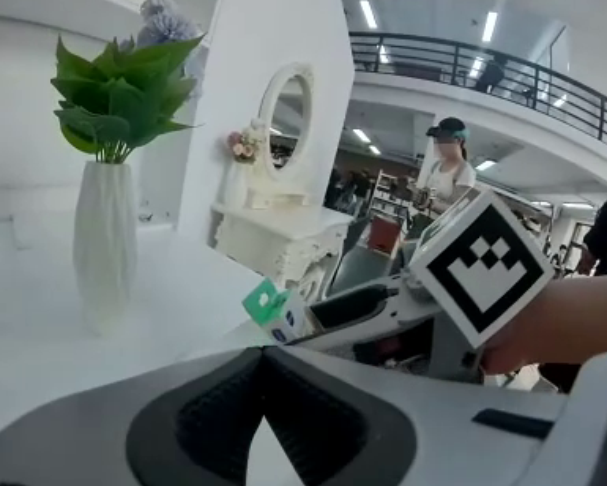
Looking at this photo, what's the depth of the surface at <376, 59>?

369.0 cm

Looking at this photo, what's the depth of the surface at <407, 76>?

334.7 cm

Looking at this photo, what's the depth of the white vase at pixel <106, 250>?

18.7 cm

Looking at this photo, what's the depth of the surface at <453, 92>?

313.2 cm

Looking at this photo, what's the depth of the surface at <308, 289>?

149.4 cm

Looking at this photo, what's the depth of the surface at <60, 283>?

25.4 cm

